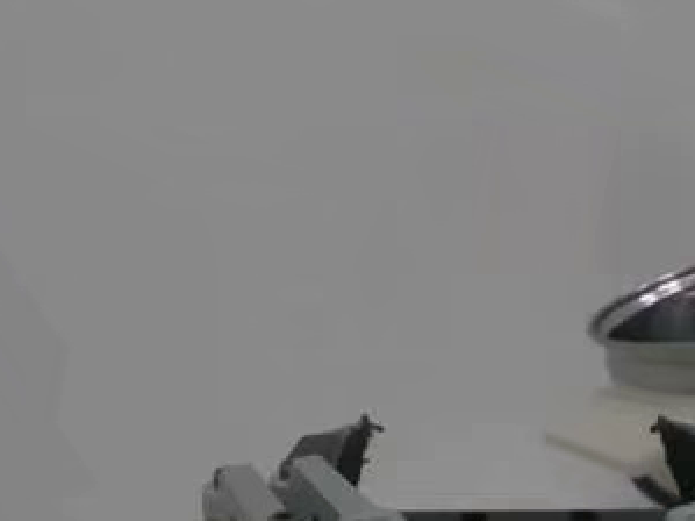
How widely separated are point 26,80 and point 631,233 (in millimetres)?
490

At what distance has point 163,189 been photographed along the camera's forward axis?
60.3cm

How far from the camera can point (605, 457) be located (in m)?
0.261

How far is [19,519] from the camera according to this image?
0.595m

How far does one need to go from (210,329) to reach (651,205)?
38.6cm

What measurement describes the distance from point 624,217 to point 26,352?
483mm

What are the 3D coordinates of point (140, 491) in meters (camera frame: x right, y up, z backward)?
(-0.151, -0.172, -0.603)

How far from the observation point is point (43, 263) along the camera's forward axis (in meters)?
0.596

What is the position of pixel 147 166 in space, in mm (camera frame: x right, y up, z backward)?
(-146, 70, -602)

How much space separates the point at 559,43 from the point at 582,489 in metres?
0.385

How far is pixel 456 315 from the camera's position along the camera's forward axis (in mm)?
627

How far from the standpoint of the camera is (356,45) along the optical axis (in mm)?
618

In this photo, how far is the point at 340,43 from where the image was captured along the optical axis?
24.29 inches

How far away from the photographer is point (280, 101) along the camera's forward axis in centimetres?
61.2

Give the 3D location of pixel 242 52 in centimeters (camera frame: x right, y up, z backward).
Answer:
(-7.8, 16.0, -60.9)

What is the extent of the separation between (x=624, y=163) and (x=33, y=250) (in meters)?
0.474

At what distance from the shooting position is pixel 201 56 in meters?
0.605

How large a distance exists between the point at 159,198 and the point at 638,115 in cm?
40.5
